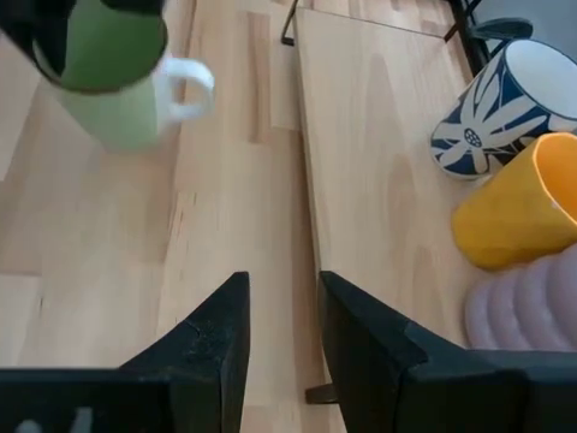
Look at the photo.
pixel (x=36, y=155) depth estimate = 32 cm
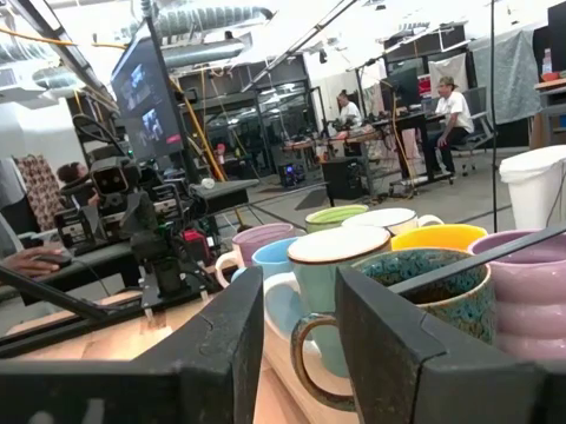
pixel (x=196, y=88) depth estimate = 521 cm
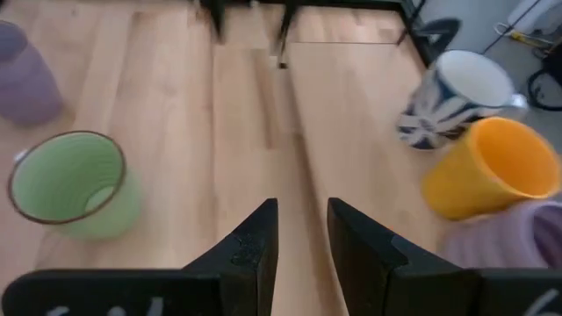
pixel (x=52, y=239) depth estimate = 31 cm
